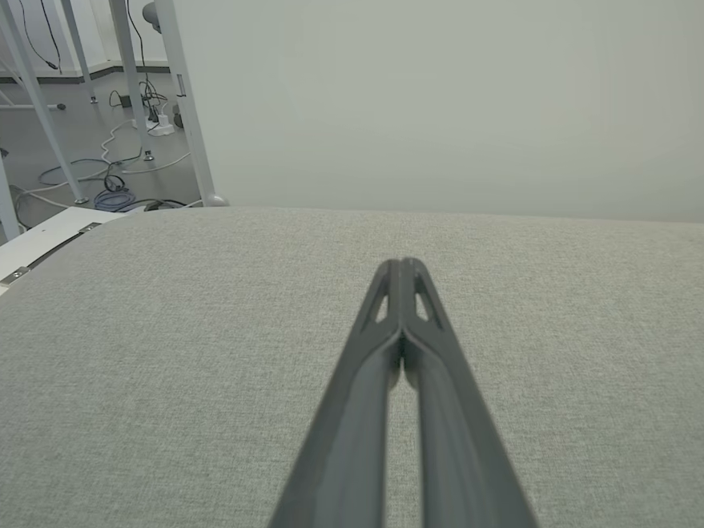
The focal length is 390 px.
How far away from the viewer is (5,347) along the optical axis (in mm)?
309

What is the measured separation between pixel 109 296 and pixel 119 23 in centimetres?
126.3

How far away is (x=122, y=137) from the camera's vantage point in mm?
1755

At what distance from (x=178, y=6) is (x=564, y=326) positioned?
2.145ft

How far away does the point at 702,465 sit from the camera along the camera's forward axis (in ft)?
0.665

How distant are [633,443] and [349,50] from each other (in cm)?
57.3

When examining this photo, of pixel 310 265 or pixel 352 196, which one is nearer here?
pixel 310 265

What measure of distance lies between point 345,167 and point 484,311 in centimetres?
44.6

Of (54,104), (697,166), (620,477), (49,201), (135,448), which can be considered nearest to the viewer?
(620,477)

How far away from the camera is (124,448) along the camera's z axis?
234mm

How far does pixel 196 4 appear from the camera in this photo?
1.823 feet

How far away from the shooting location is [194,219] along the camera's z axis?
0.458 m

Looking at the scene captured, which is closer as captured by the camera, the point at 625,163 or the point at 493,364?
the point at 493,364

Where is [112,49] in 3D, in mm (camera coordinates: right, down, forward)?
(-1461, -1313, 2390)

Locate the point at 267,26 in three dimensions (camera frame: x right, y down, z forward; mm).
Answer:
(-123, -347, 560)

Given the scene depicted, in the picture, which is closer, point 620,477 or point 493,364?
point 620,477

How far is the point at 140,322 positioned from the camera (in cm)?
31.6

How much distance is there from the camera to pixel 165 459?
0.228 m

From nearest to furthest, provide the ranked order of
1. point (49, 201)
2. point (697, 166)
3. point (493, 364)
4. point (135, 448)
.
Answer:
point (135, 448), point (493, 364), point (697, 166), point (49, 201)

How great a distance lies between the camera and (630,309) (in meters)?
0.299

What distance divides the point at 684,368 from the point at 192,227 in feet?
1.519

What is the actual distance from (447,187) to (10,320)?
1.943 ft

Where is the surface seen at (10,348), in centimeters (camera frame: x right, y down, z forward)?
(-25.6, 6.3, 30.6)
